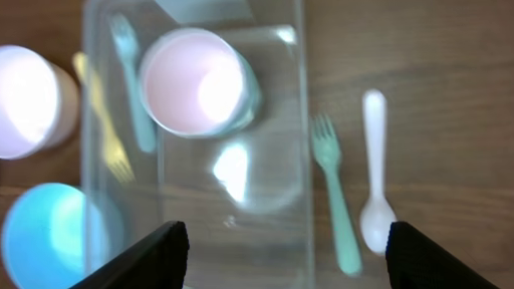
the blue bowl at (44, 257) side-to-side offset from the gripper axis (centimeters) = left 26.4
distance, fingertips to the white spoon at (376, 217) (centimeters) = 24.9
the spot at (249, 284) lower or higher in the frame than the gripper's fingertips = lower
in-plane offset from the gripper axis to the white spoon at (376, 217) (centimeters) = right 9.2, then down 14.6
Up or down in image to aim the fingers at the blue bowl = down
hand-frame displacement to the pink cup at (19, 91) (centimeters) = left 30.9, then down 5.4, then forward 28.4
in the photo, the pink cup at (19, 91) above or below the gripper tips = above
